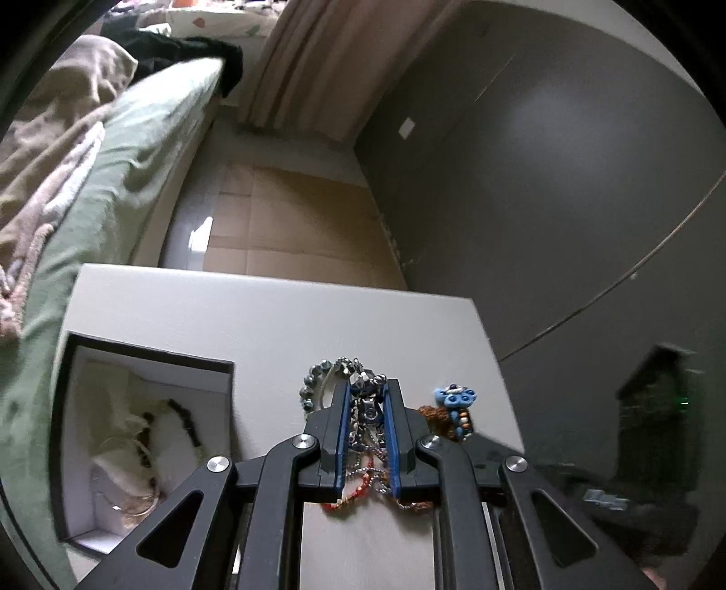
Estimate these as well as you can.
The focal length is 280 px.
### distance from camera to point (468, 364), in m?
0.291 m

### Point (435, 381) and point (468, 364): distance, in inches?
2.3 in

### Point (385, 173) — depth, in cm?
115.5 cm

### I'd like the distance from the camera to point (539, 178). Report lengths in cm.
55.5 cm

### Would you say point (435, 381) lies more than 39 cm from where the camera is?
no

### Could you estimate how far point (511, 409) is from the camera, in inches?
11.2 in

